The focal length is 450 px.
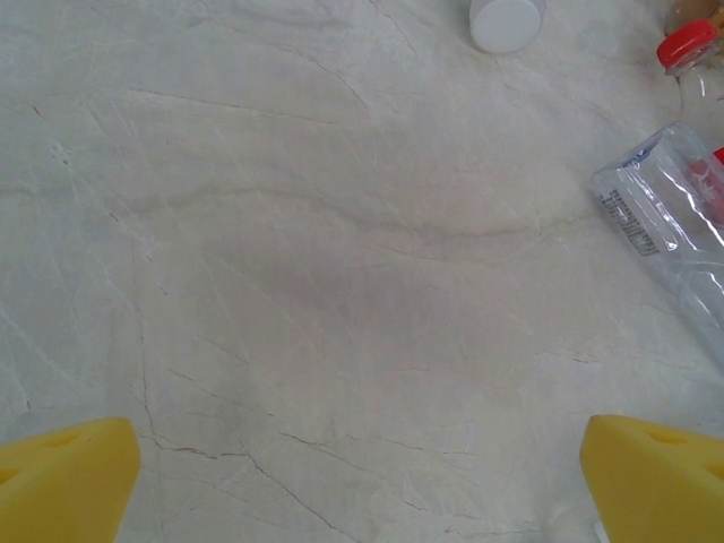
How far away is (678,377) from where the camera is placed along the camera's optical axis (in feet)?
0.81

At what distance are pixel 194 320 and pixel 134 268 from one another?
3.3 cm

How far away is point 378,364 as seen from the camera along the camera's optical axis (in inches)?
7.96

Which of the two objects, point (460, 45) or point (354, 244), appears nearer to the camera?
point (354, 244)

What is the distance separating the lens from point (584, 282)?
24.7cm

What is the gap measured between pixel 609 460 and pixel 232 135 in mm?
199

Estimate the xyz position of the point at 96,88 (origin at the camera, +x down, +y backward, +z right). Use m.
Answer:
(-0.085, -0.204, -0.120)

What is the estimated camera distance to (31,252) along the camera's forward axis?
0.581 feet

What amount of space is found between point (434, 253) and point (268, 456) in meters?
0.12

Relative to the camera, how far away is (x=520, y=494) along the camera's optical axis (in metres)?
0.20

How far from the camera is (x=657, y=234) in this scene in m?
0.24

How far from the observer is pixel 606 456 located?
0.09 meters

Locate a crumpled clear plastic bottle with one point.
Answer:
[673,209]

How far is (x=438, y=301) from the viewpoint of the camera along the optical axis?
22.0 cm

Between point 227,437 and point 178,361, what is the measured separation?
0.04m

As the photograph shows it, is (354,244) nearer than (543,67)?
Yes

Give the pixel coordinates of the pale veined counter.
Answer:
[339, 260]

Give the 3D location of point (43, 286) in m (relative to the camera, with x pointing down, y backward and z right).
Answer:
(0.005, -0.175, -0.124)
